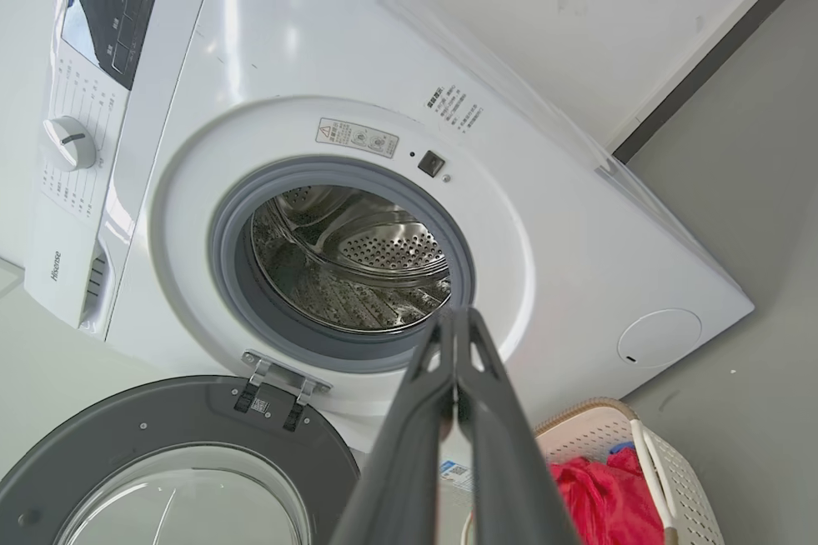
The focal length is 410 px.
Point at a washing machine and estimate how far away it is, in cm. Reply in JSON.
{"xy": [273, 161], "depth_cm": 44.3}
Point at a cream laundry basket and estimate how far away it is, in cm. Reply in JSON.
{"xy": [599, 423], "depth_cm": 55.7}
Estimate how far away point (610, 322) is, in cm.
54.9
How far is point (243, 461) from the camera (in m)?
0.563
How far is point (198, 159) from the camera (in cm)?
43.8
